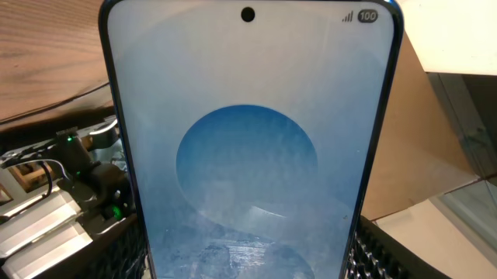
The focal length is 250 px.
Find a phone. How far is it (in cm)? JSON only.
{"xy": [251, 80], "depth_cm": 6.6}
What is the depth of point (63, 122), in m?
0.45
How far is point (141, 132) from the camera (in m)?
0.07
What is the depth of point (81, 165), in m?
0.44
